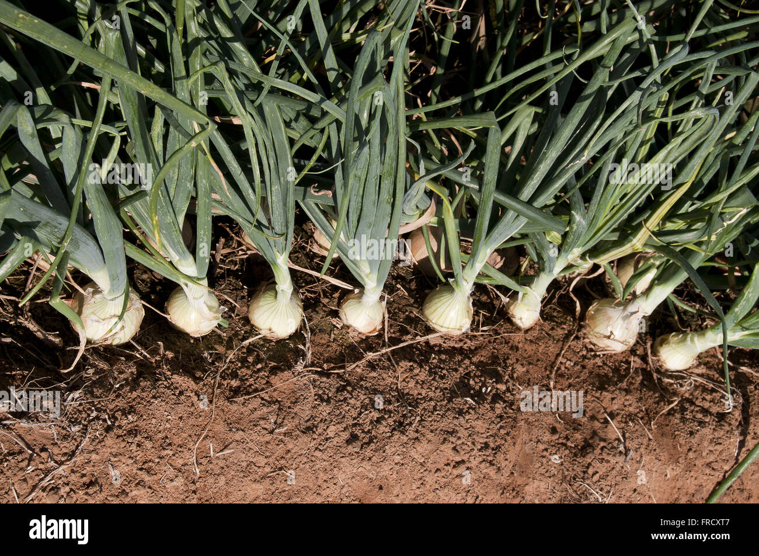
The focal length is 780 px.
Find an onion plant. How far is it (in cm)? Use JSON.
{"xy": [539, 171], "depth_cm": 86.3}
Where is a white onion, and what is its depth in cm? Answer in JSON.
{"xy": [107, 315], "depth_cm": 87.9}
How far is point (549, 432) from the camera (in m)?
0.966
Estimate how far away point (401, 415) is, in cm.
93.5
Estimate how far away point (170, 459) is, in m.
0.878
